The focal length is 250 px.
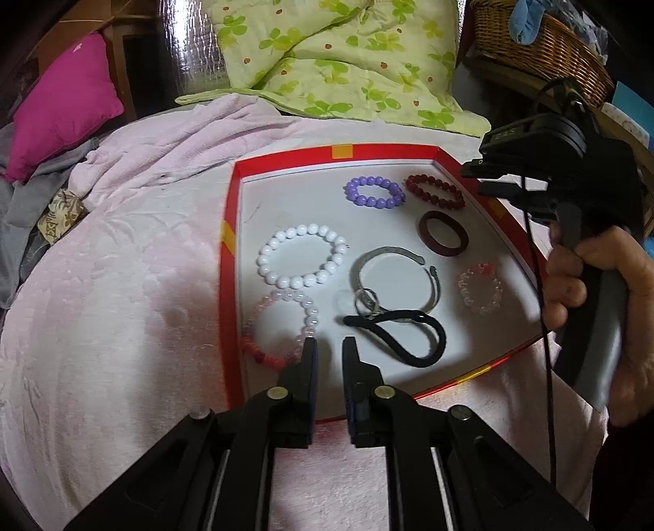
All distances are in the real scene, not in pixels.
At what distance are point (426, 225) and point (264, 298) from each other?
0.508ft

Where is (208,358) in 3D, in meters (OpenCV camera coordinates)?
(-0.077, 0.051, 0.146)

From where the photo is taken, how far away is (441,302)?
16.8 cm

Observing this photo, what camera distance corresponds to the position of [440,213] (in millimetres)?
214

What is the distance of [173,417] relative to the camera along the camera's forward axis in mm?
118

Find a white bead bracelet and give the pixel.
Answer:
(301,259)

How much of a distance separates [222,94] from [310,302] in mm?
543

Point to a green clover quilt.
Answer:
(339, 61)

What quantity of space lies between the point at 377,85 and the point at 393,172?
0.46m

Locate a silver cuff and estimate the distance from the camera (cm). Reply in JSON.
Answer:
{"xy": [397, 278], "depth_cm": 17.9}

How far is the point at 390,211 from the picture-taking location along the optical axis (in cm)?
22.4

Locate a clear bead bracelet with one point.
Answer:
(480, 288)

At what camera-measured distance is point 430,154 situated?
28.7 cm

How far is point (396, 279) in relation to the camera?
0.587 ft

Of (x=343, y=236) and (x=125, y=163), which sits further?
(x=125, y=163)

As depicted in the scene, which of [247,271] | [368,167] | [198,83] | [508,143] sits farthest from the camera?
[198,83]

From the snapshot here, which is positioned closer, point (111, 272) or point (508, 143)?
point (508, 143)

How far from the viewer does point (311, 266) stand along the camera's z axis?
0.18 metres

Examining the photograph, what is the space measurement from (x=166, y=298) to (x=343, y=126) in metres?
0.42

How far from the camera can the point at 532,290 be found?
0.574ft

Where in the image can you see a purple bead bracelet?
[374,193]

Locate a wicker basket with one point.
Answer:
(540, 45)

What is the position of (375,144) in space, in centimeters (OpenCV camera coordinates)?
(5.9, -16.5, 26.8)
